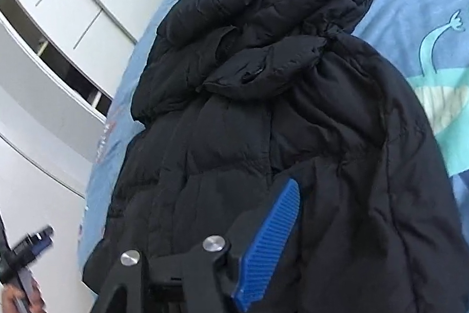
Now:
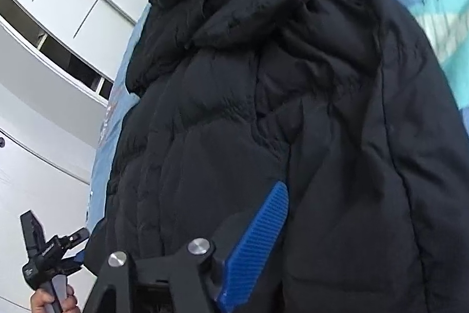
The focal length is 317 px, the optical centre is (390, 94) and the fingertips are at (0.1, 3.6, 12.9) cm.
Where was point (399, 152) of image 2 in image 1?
[400, 218]
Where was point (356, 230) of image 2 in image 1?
[363, 278]
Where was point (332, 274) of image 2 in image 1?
[341, 311]
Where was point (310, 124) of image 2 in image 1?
[321, 185]
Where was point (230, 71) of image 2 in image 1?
[244, 124]
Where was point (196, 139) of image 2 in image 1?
[212, 184]
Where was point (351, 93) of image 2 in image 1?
[358, 159]
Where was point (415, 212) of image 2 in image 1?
[412, 267]
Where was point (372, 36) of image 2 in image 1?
[378, 110]
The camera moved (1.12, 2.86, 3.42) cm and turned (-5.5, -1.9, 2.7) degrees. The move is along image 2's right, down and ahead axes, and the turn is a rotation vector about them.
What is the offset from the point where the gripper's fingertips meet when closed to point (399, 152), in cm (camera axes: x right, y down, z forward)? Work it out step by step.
Match in image 1: (400, 218)
Lens distortion: too large to triangulate
Estimated depth ≈ 16.4 cm
Right of the camera = (x - centre x) · depth / focal length = (399 - 390) · 16.4 / 317 = 0.5 cm
Down from the camera = (y - centre y) · depth / focal length = (152 - 94) · 16.4 / 317 = 3.0 cm
From the fingertips = (right, down, depth) - fingertips = (0.5, 3.0, 16.4) - (0.1, 3.6, 12.9) = (0.4, -0.6, 3.5) cm
Between the fingers? no
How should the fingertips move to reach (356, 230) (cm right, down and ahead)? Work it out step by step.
Match in image 1: (363, 278)
Lens distortion: significant, but it mostly cancels in the depth
With the camera's turn undone = (363, 278) rotated by (5.5, 1.9, -2.7) degrees = (382, 240)
Disparity in x = 382 - 356 = 26 px
Pixels from centre = 382 - 390 = -8 px
Depth = (focal length · move right - pixels from centre · move ahead) / disparity = (317 · 1.12 - (-8) · 3.42) / 26 = (355.04 - (-27.36)) / 26 = 382.4 / 26 = 14.7 cm
Right of the camera ≈ -1.7 cm
Down from the camera ≈ 6.8 cm
From the fingertips = (right, down, depth) - fingertips = (-1.7, 6.8, 14.7) - (0.1, 3.6, 12.9) = (-1.8, 3.2, 1.8) cm
Between the fingers? no
